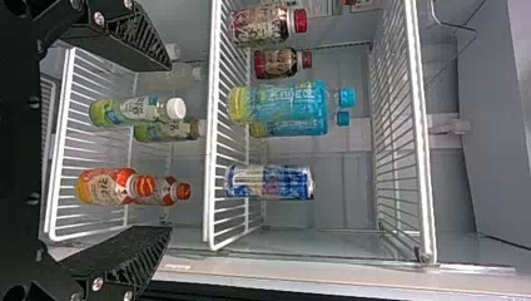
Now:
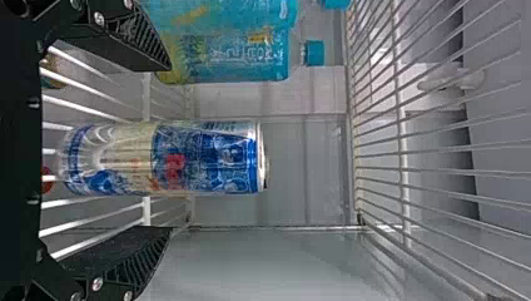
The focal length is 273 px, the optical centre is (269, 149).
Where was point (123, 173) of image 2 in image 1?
[250, 187]
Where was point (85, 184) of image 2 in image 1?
[233, 191]
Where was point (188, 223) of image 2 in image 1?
[262, 224]
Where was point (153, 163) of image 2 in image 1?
[263, 182]
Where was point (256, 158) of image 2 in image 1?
[306, 182]
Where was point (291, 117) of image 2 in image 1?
[332, 153]
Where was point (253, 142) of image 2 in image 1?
[305, 174]
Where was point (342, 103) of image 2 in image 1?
[369, 144]
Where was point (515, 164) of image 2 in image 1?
[490, 189]
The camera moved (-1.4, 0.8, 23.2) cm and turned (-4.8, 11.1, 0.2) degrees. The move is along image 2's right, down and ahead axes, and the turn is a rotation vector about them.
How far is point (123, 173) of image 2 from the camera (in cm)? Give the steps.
Same point in image 1: (250, 187)
Lens distortion: small
Without the rotation = (250, 187) rotated by (4.8, -11.1, -0.2) degrees = (196, 165)
Shift in x = 196 - 123 = 73 px
Pixels from centre = 196 - 269 = -73 px
Depth = (focal length · move right - pixels from centre · move ahead) / shift = (273 · (-1.4) - (-73) · 23.2) / 73 = (-382.2 - (-1693.6)) / 73 = 1311.4 / 73 = 18.0 cm
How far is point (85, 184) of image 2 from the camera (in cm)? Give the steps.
Same point in image 1: (233, 191)
Lens distortion: small
Without the rotation = (233, 191) rotated by (4.8, -11.1, -0.2) degrees = (178, 169)
Shift in x = 178 - 85 = 93 px
Pixels from centre = 178 - 269 = -91 px
Depth = (focal length · move right - pixels from centre · move ahead) / shift = (273 · (-1.4) - (-91) · 23.2) / 93 = (-382.2 - (-2111.2)) / 93 = 1729 / 93 = 18.6 cm
